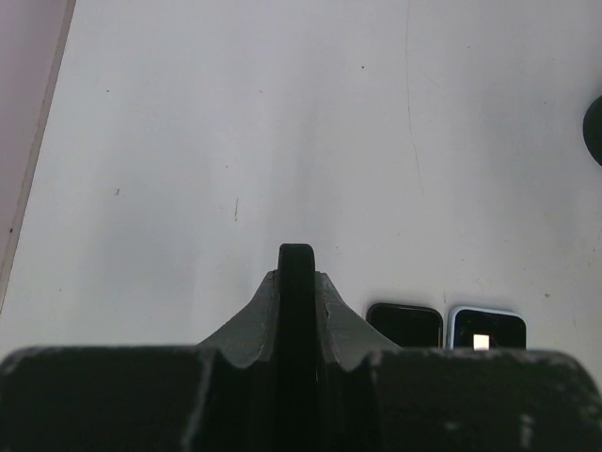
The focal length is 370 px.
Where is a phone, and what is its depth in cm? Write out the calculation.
Pixel: (477, 329)
Edges: (449, 326), (526, 331)
Size in pixels = √((526 − 449)² + (331 − 326)²) = 77 px
Actual size ≈ 7.7 cm
Distance from the camera = focal length × actual size / size in pixels = 370 × 7.7 / 77 = 37.0 cm
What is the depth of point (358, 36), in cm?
44.6
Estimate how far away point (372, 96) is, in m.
0.430
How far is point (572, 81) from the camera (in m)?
0.425
